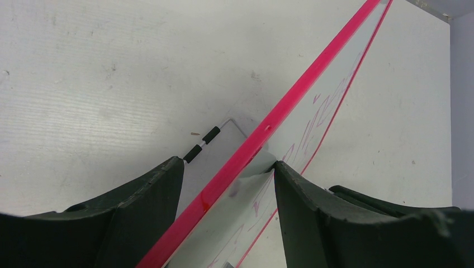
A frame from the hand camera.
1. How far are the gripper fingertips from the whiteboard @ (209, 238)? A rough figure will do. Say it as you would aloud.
Four centimetres.
